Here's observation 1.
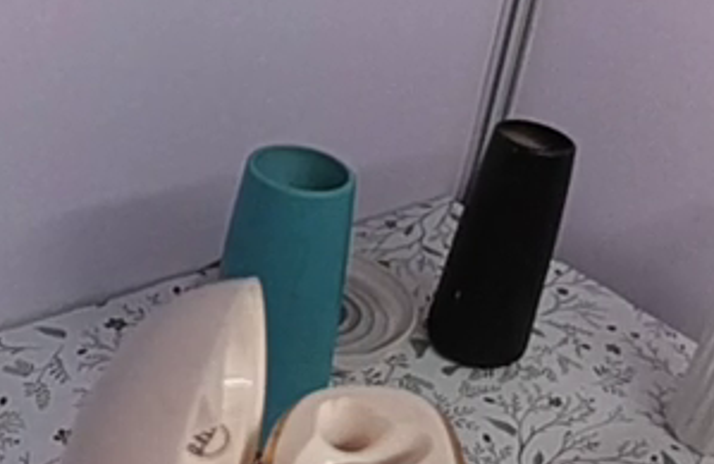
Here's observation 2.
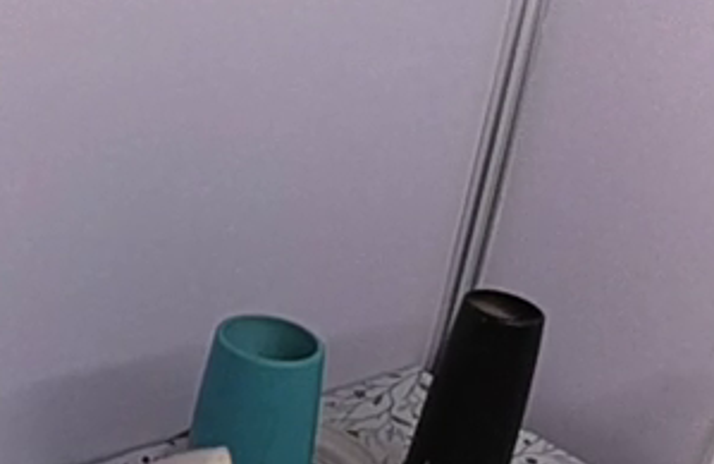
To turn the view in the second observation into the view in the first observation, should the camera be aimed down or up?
down
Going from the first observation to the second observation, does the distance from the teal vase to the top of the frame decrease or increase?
increase
